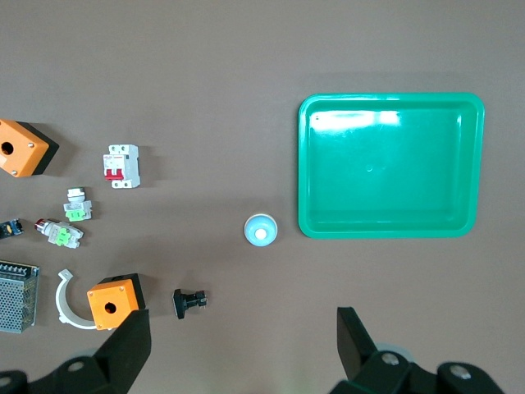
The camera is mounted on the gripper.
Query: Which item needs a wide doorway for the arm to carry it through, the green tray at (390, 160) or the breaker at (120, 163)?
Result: The green tray
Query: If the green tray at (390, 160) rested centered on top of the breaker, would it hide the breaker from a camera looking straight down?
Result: Yes
